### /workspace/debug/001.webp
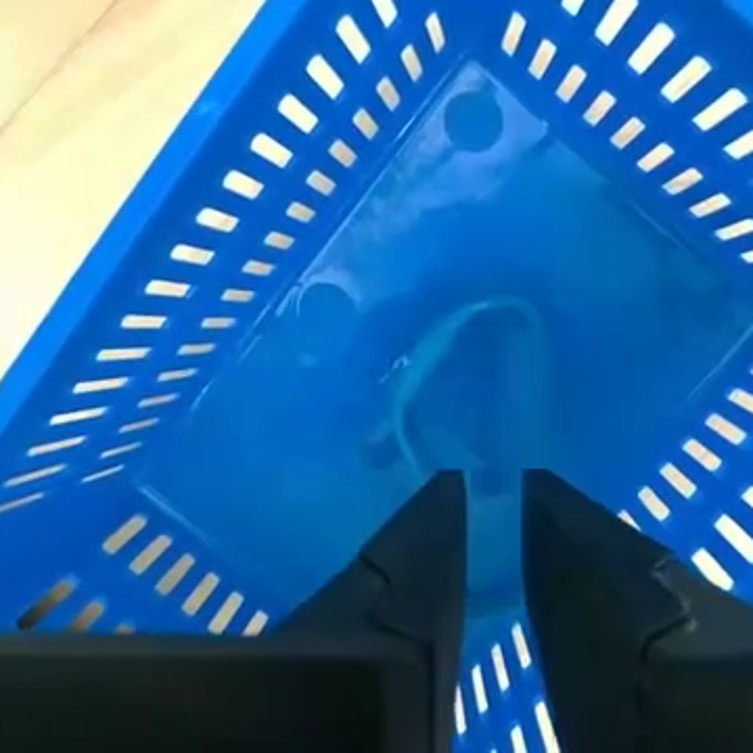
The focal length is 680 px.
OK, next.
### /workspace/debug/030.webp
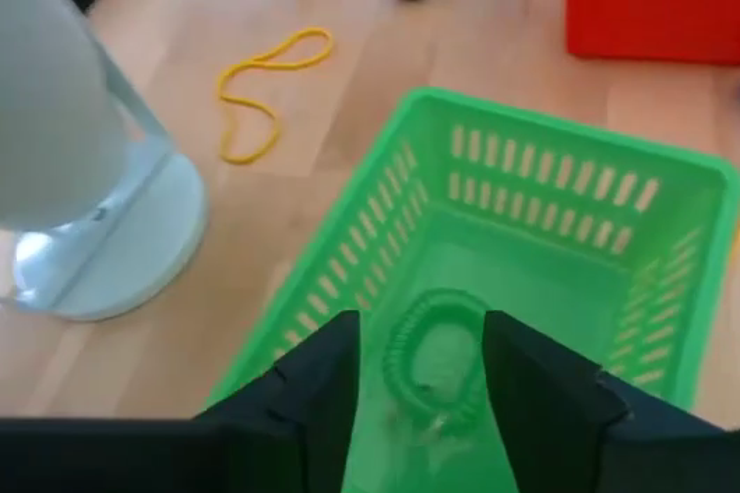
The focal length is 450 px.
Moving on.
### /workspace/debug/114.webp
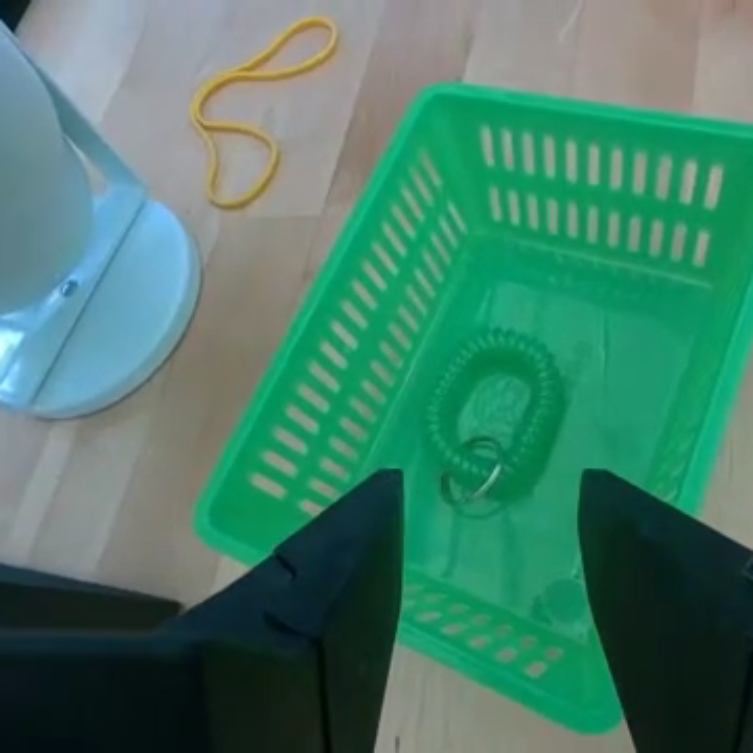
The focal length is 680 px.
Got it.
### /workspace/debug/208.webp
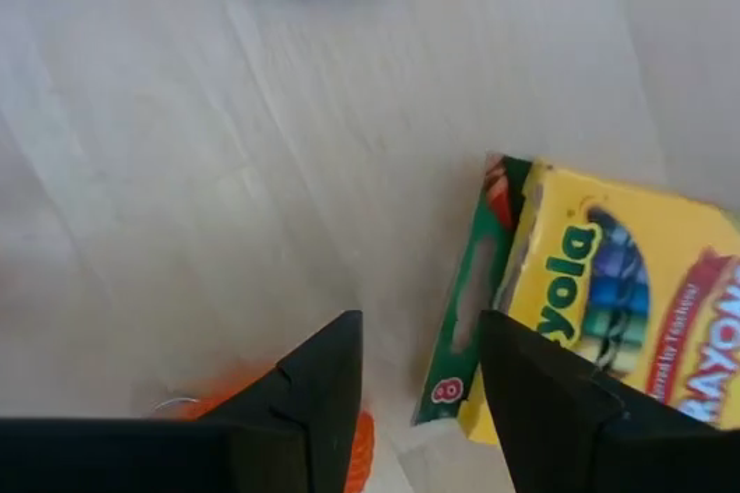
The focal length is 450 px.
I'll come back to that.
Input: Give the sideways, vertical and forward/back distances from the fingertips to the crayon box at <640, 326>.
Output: 2.2 inches to the right, 0.0 inches up and 0.1 inches forward to reach the crayon box at <640, 326>.
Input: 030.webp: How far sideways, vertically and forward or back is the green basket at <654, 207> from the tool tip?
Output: The move is 3.3 inches to the right, 0.7 inches up and 2.2 inches forward.
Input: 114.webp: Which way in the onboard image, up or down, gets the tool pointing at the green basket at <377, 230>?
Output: Up, in the image.
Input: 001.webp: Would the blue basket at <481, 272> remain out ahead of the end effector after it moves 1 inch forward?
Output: yes
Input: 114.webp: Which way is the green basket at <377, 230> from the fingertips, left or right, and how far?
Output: Around 1.0 inches to the left.
